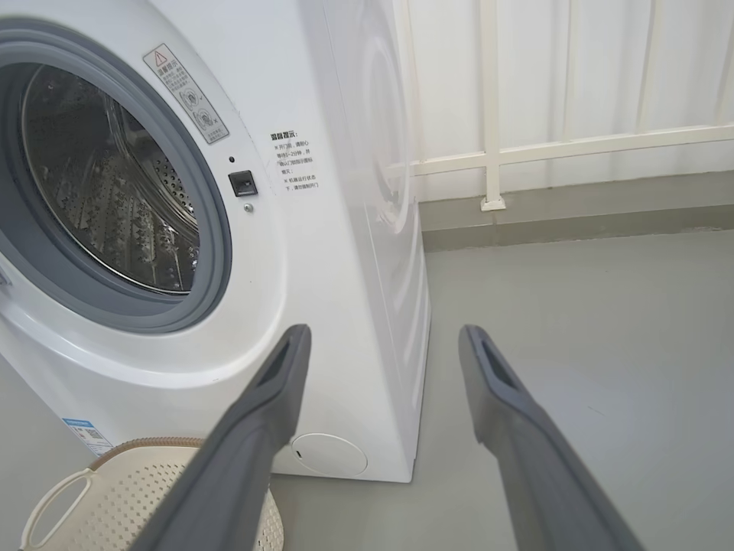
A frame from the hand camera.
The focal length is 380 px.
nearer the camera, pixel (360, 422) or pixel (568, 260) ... Pixel (360, 422)
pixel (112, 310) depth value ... 19 inches
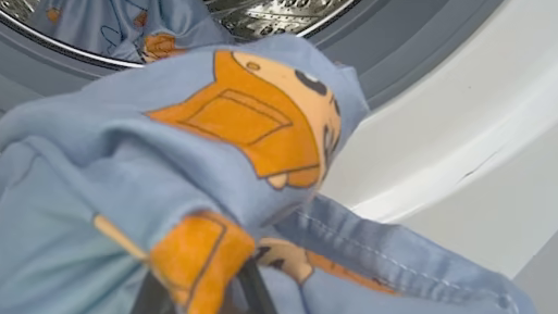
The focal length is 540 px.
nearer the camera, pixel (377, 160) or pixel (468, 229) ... Pixel (377, 160)
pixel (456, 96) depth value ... 12 inches
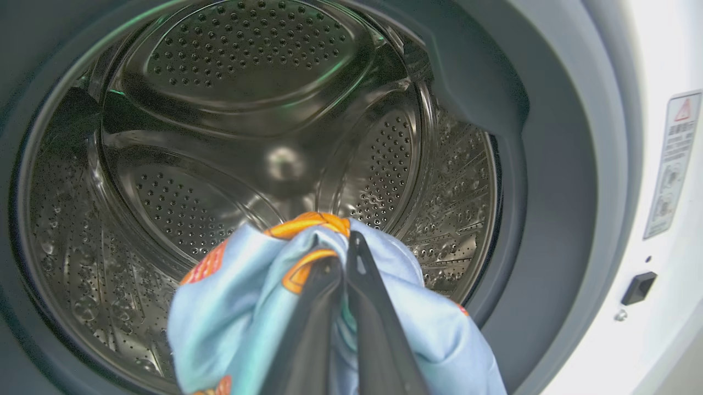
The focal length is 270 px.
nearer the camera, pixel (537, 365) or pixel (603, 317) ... Pixel (603, 317)
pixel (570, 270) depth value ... 6 inches
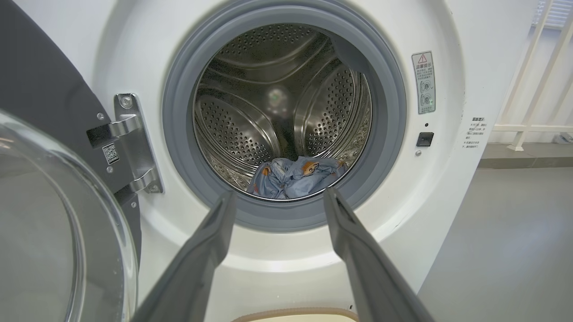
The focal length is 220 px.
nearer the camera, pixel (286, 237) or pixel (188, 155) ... Pixel (188, 155)
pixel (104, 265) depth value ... 7 inches
